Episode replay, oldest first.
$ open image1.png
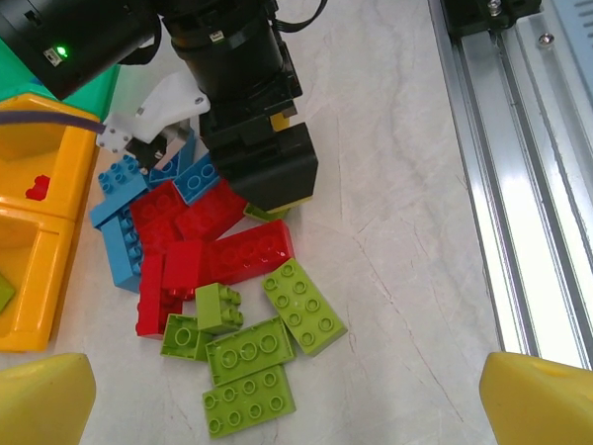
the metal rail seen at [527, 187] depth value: 27.5 cm
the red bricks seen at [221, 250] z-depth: 30.4 cm
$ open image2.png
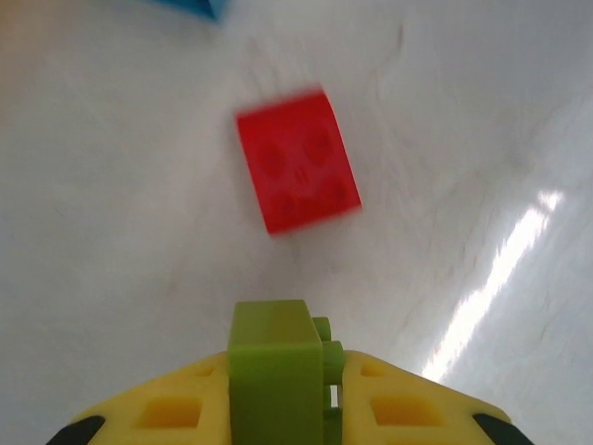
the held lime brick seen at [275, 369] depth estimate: 7.4 cm
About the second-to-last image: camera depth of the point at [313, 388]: 26.6 cm
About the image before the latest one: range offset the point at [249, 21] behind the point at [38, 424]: 12.8 cm
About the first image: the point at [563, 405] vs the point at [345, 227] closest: The point at [563, 405]
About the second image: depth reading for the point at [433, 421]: 6.2 cm
